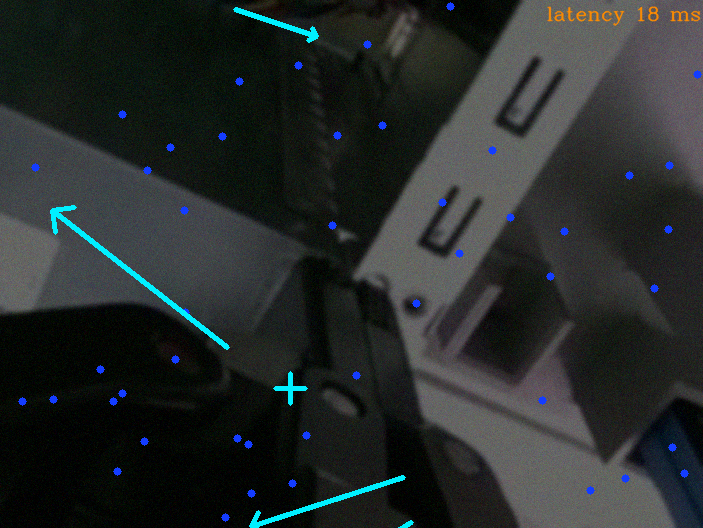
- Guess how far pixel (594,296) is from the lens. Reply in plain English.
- From the lens, pixel (594,296) is about 37.2 centimeters away.
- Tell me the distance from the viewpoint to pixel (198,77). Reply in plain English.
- The range from the camera to pixel (198,77) is 24.0 centimeters.
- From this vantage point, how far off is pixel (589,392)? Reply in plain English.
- The camera sees pixel (589,392) at a depth of 37.9 centimeters.
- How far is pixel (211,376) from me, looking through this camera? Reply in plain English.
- Pixel (211,376) has a depth from the camera of 11.7 centimeters.
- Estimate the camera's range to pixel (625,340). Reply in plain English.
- From where the picture was taken, pixel (625,340) is about 37.5 centimeters away.
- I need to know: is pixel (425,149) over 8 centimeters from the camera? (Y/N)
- Y.
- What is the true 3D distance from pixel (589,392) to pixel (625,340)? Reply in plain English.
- A straight line from pixel (589,392) to pixel (625,340) would be 2.1 centimeters long.
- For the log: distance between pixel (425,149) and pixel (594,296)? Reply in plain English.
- Between pixel (425,149) and pixel (594,296), the distance is 21.7 centimeters.
